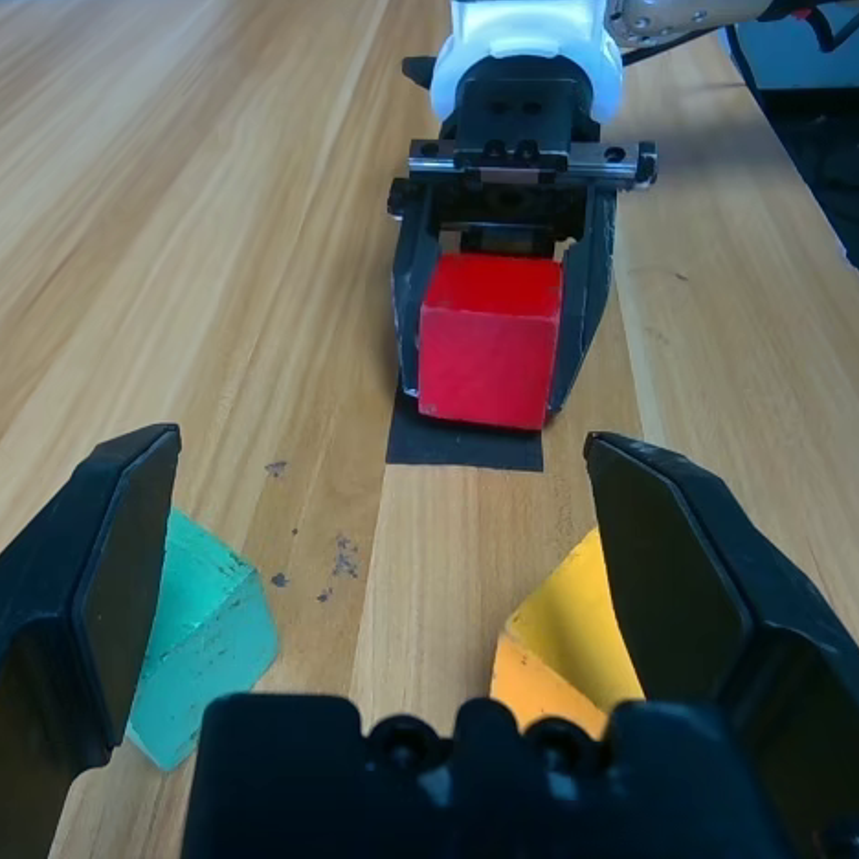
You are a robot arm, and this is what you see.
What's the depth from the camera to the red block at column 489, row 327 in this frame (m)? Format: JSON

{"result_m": 0.21}

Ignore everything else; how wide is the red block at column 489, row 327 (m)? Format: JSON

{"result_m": 0.04}

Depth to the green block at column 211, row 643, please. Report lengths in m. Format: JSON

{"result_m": 0.16}

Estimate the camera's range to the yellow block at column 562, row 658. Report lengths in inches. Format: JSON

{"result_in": 5}

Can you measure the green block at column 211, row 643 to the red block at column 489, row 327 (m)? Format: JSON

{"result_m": 0.12}

